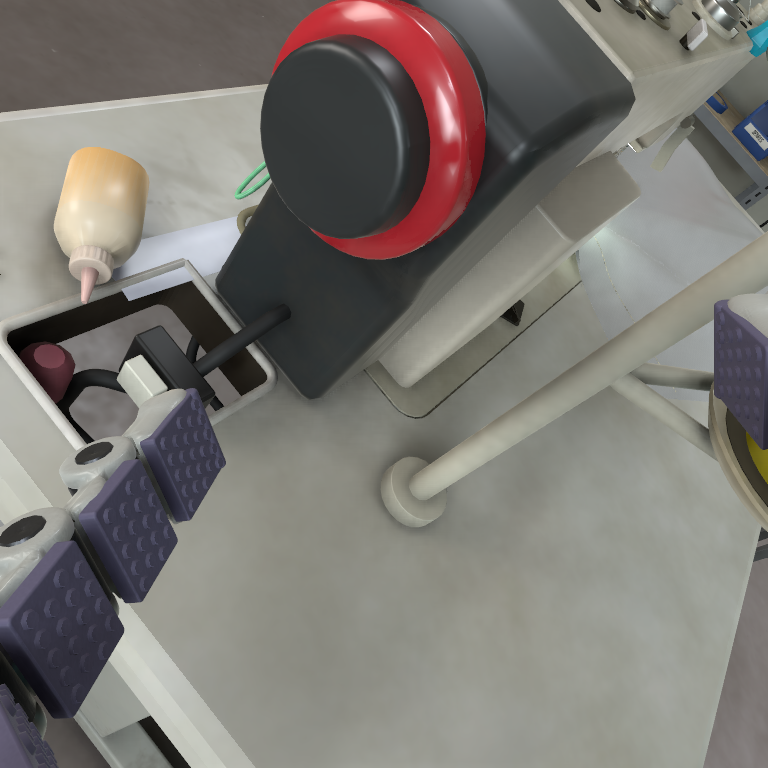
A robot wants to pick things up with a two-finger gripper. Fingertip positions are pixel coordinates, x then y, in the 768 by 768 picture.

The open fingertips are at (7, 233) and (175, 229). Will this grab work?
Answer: Yes

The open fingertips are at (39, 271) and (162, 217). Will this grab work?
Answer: Yes

